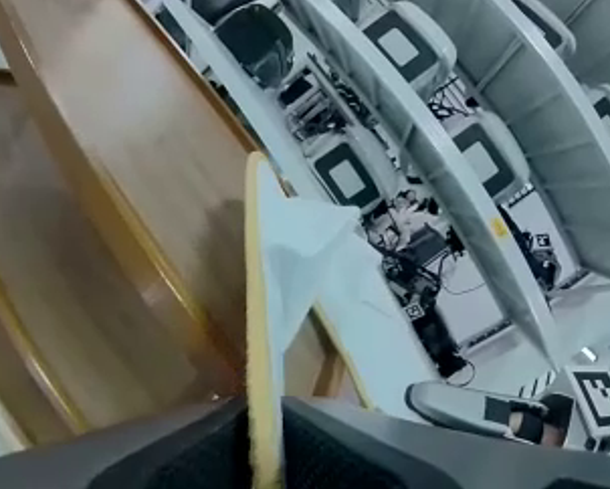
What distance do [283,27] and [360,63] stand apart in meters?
0.40

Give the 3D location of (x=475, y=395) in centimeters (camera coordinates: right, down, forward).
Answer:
(12.8, 10.9, 20.3)

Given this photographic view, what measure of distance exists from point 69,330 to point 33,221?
152mm

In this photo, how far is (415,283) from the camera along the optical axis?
1148mm

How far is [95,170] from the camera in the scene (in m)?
0.14

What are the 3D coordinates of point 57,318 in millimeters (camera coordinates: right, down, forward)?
(-268, 81, 265)

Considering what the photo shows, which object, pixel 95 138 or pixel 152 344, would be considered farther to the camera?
pixel 152 344

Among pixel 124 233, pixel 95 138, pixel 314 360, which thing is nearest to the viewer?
pixel 124 233

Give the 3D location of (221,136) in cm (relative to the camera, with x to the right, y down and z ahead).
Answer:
(-10.3, -13.7, 36.3)

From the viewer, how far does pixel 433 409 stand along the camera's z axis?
20.5 cm

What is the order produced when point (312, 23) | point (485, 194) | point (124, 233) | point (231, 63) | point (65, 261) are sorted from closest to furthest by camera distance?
point (124, 233) → point (65, 261) → point (485, 194) → point (231, 63) → point (312, 23)

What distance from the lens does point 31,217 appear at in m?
0.29

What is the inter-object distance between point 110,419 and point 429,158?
1201mm

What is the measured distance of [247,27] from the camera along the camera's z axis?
112.6 cm

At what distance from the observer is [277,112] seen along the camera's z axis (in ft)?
4.07

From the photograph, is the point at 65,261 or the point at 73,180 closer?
the point at 73,180

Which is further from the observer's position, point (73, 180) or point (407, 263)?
point (407, 263)

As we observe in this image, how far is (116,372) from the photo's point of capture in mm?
290

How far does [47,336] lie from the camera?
24.5 centimetres

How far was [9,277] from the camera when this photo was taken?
0.24 metres

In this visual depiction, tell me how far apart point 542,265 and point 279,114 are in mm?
1149

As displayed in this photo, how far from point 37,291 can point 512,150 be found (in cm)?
122.4

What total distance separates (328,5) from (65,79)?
0.90 metres
